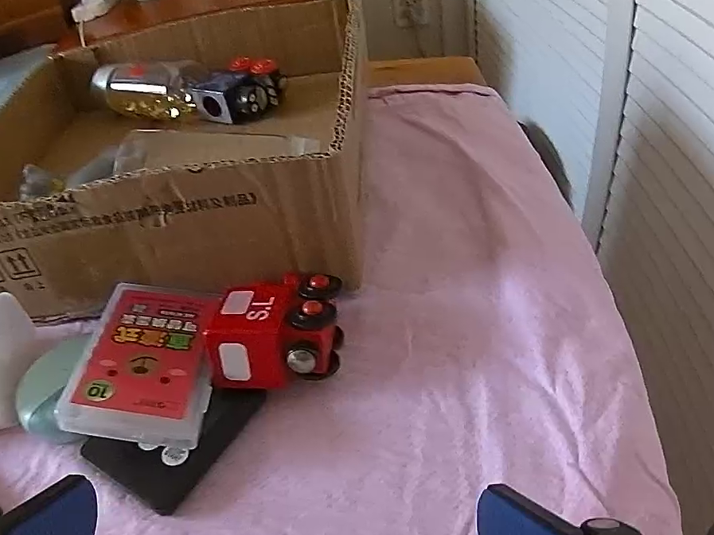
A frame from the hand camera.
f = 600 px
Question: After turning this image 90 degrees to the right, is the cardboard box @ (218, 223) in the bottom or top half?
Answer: top

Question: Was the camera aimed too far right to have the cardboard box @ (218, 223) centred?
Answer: yes

